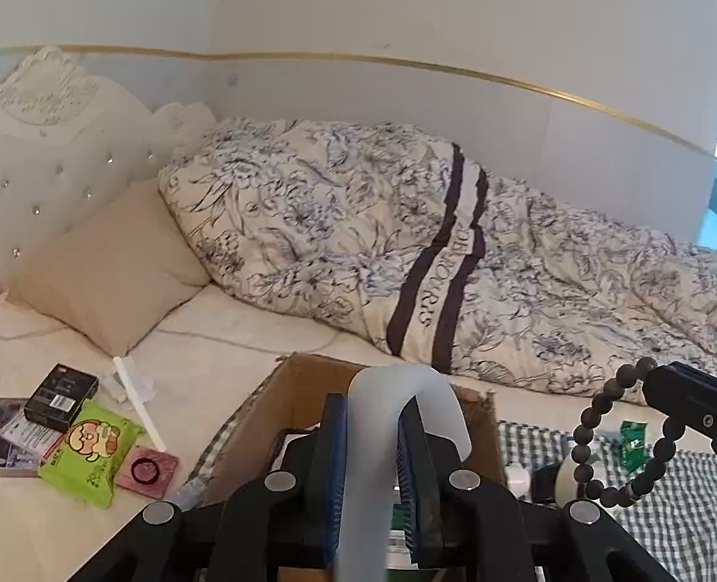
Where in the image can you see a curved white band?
(367, 508)

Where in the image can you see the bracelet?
(609, 443)

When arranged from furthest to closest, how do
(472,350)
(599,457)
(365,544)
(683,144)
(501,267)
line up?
(683,144)
(501,267)
(472,350)
(599,457)
(365,544)

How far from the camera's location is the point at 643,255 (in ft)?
2.712

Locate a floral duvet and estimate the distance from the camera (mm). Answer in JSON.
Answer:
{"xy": [448, 262], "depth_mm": 845}

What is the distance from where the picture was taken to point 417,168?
0.906 metres

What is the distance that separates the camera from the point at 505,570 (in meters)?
0.051

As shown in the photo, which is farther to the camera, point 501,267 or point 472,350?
point 501,267

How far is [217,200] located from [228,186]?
0.128ft

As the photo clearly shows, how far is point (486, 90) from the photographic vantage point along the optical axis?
1.176 meters

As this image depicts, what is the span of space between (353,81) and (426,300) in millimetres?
962

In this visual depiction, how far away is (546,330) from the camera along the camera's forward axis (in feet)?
2.264

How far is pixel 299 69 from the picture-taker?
1318 millimetres

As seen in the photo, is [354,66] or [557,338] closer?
[557,338]

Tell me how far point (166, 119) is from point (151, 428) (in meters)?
1.156

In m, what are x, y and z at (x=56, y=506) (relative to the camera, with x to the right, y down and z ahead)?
(-0.347, 0.240, 0.305)

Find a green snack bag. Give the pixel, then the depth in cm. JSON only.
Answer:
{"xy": [89, 453], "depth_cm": 36.1}

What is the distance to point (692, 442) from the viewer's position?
19.67 inches

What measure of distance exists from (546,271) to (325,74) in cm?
103.0

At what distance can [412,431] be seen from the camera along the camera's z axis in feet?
0.316

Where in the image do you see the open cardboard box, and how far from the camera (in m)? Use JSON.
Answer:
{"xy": [280, 398], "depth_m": 0.386}

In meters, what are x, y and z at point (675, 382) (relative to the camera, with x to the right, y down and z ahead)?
(0.131, 0.036, 0.123)
